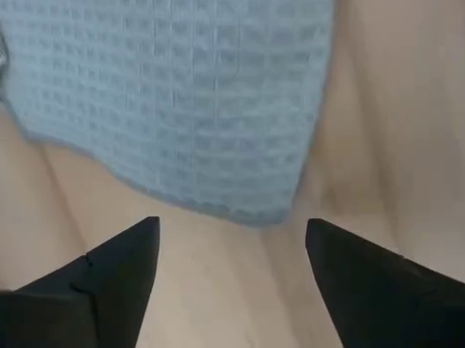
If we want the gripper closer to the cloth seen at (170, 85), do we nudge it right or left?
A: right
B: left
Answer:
B
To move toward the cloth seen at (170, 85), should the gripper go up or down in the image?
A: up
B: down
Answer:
A
